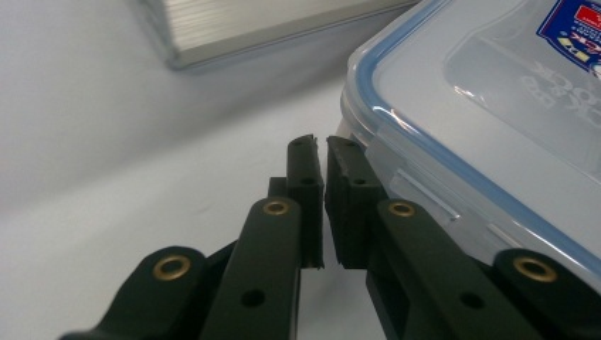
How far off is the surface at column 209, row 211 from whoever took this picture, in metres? around 0.130 metres
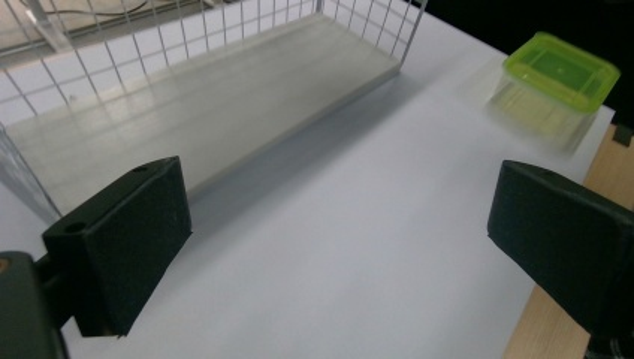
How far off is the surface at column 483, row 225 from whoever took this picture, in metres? around 0.297 metres
